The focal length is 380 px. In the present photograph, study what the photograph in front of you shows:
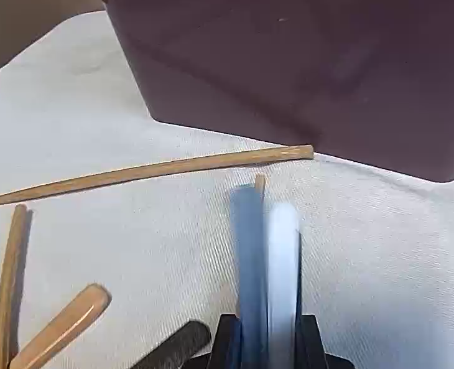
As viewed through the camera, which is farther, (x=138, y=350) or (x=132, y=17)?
(x=132, y=17)

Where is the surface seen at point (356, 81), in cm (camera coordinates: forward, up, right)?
(14.0, 4.1, 5.0)

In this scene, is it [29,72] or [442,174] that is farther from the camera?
[29,72]

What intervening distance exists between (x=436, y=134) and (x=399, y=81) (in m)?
0.030

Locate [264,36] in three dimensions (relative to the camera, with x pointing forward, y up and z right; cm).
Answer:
(14.3, 5.9, 1.4)

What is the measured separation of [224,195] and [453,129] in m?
0.105

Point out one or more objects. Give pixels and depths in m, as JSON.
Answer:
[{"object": "maroon utensil holder", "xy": [320, 54], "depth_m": 0.138}]

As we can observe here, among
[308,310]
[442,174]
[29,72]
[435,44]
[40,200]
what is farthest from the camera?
[29,72]

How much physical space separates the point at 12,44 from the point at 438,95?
58.3 cm

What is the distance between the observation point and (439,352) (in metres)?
0.112

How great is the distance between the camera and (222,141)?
0.199m

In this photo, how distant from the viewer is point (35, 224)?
0.188m

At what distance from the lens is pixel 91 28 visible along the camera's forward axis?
1.134 feet

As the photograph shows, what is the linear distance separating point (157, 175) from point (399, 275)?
0.401ft

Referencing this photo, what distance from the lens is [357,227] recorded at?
0.499 ft

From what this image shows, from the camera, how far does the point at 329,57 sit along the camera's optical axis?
0.137m

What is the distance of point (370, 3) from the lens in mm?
111

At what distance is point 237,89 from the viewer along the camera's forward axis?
172 millimetres
